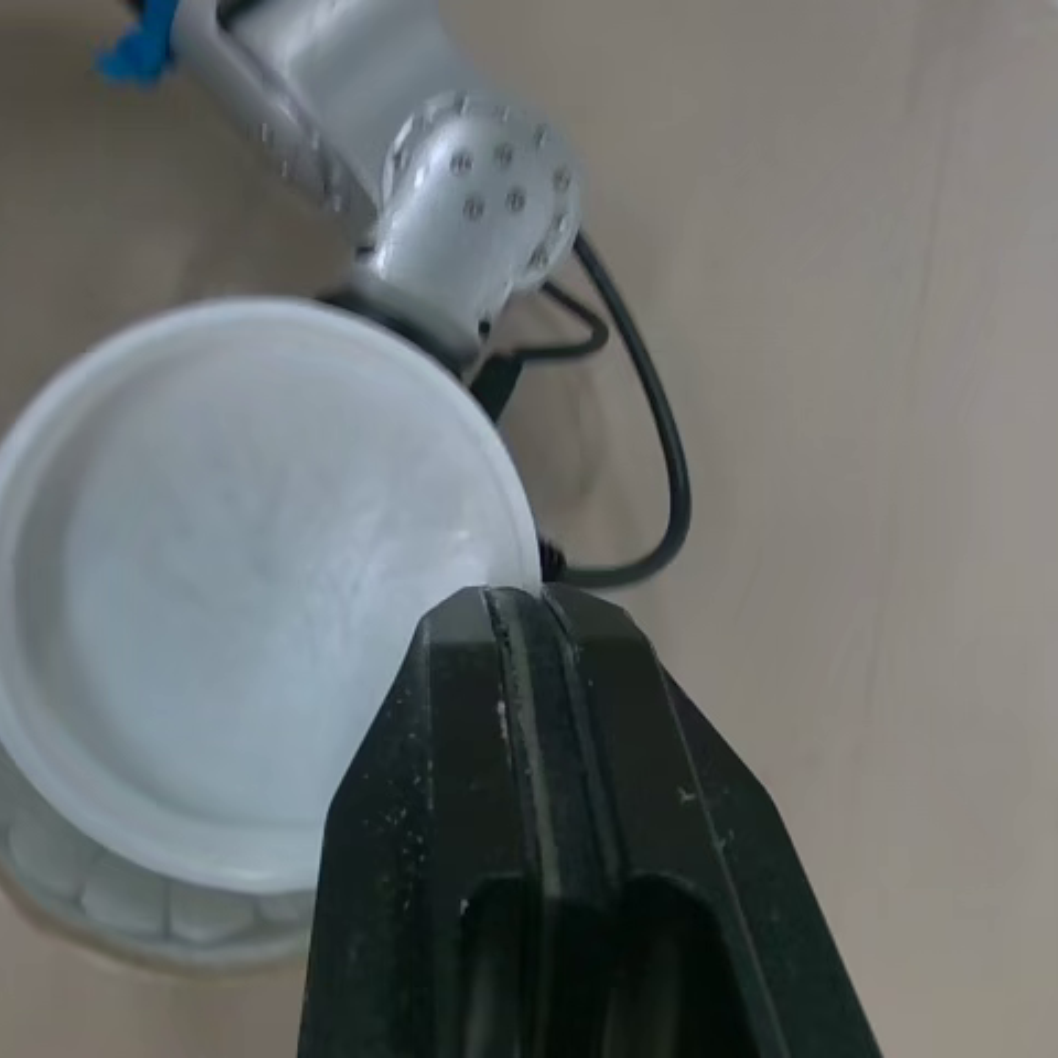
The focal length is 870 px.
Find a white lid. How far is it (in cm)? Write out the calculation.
Position in the image: (221, 523)
Edge pixels: (51, 804), (401, 340)
Apparent span = √((401 − 51)² + (804 − 340)²) = 581 px
Actual span ≈ 6.7 cm
Depth = focal length × actual span / apparent span = 870 × 6.7 / 581 = 10.0 cm
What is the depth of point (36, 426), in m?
0.095
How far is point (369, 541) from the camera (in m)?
0.107
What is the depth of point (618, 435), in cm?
30.9
